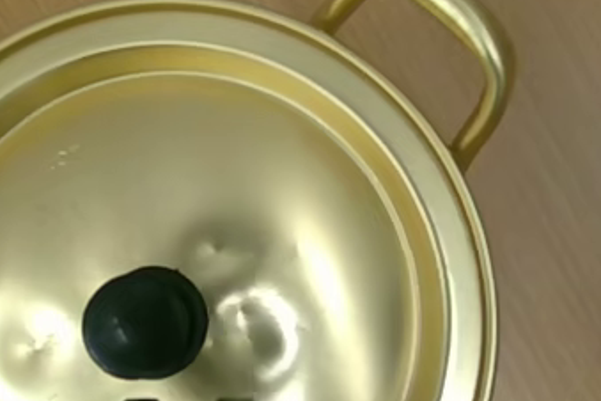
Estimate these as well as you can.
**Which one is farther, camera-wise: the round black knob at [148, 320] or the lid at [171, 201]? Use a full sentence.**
Between the lid at [171, 201] and the round black knob at [148, 320], the one that lies farther from the camera is the lid.

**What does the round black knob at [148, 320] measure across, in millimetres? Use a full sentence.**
A grasp on the round black knob at [148, 320] requires a jaw opening of about 27 millimetres.

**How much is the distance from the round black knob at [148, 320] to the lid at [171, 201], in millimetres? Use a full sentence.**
Measured in 3D, the distance from the round black knob at [148, 320] to the lid at [171, 201] is 38 millimetres.

